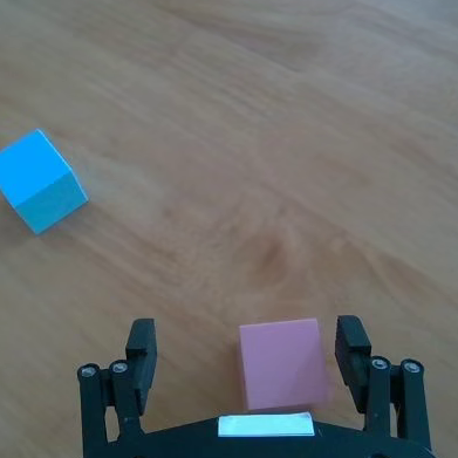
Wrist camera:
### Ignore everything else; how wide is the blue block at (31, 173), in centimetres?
3.0 cm

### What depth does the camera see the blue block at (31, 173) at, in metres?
0.204 m

